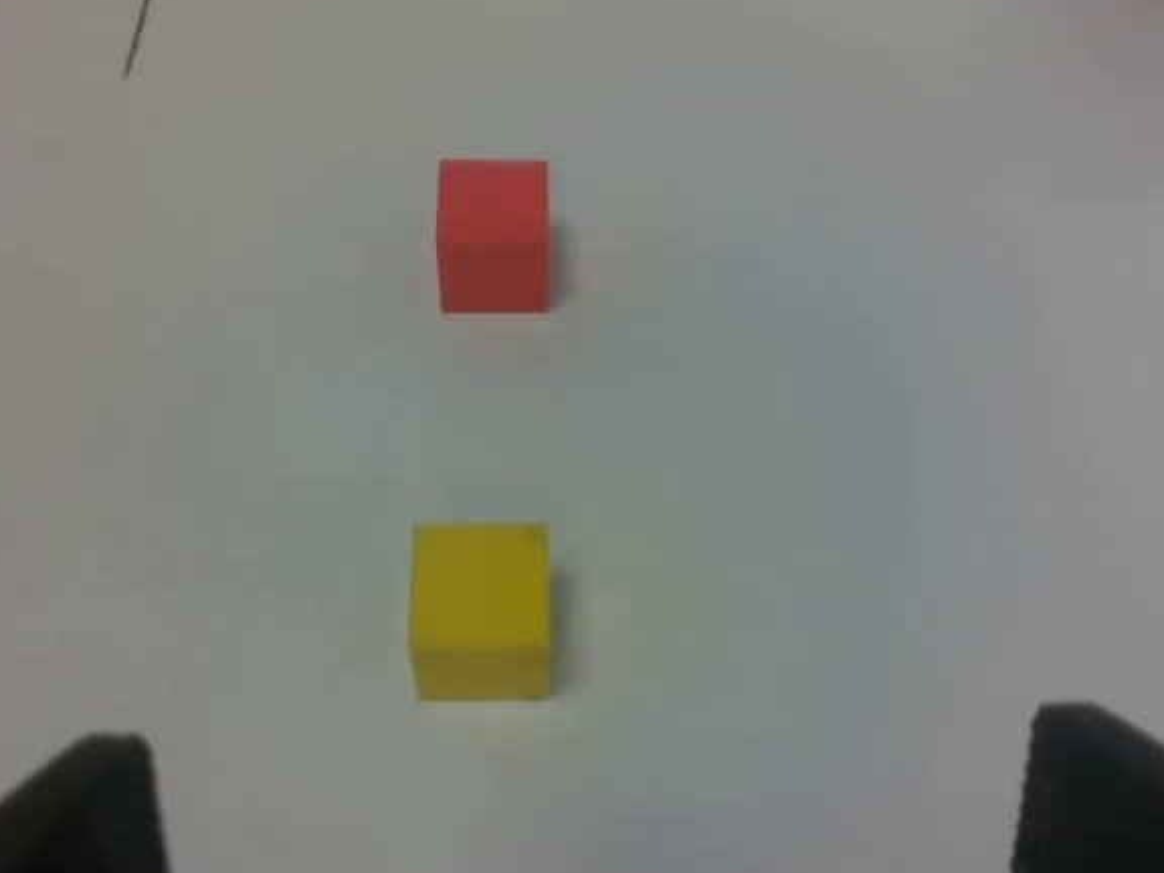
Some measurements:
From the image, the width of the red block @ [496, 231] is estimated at 1.6 in.
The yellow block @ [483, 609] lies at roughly 13.8 in from the camera.
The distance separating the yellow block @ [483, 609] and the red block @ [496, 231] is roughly 5.8 in.
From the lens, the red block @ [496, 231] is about 17.0 in away.
